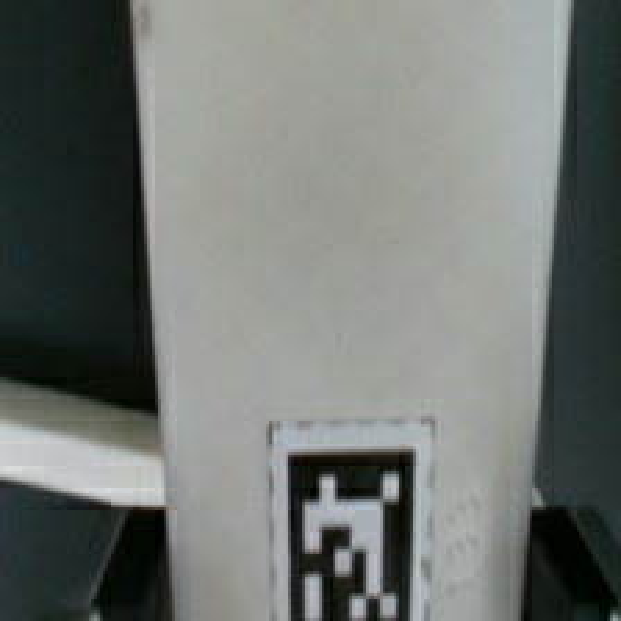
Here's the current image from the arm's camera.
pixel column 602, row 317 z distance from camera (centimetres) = 29
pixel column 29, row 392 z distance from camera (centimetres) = 27
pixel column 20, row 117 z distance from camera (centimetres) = 25
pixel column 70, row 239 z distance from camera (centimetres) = 26
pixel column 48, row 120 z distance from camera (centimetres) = 25
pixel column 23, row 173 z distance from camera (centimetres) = 25
